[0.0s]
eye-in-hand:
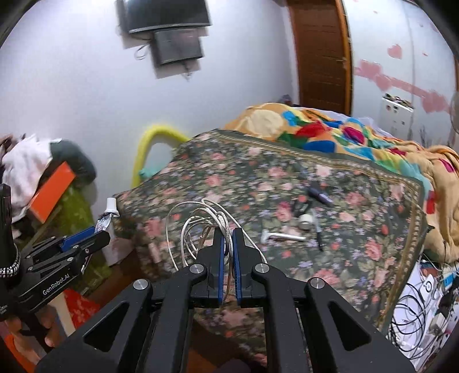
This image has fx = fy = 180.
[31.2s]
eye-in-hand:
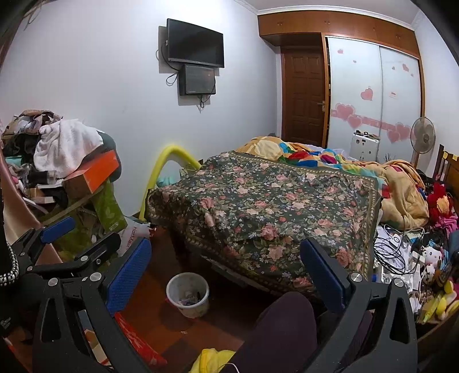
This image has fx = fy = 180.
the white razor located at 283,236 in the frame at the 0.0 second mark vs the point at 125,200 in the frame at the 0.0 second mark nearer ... The white razor located at 283,236 in the frame at the 0.0 second mark.
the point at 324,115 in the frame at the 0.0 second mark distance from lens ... 96.8 cm.
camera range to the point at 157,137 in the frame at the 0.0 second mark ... 120.4 cm.
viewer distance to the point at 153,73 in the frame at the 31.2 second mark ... 108.8 cm.
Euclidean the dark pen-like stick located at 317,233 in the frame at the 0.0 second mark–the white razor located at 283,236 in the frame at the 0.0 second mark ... 9.1 cm.
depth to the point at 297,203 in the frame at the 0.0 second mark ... 47.7 cm.
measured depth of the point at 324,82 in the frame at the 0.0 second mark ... 205.9 cm.
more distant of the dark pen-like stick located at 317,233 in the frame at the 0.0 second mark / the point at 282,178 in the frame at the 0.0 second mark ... The point at 282,178 in the frame at the 0.0 second mark.
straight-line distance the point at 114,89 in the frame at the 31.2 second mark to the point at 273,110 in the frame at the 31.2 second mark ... 265.1 cm.
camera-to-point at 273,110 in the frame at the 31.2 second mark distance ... 285.6 cm.
